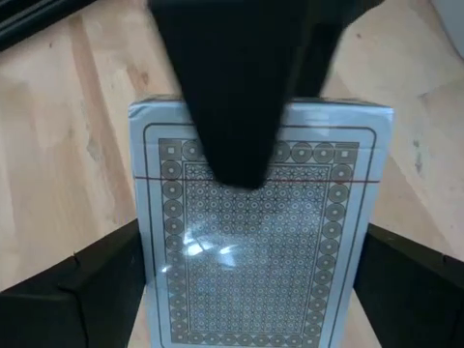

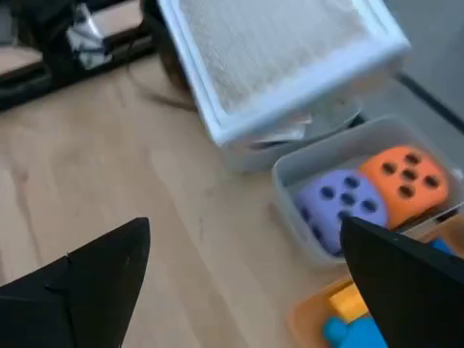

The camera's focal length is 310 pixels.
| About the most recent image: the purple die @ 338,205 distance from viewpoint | 34.6 cm. |
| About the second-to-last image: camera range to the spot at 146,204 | 8.3 cm. |
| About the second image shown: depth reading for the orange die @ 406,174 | 37.4 cm. |
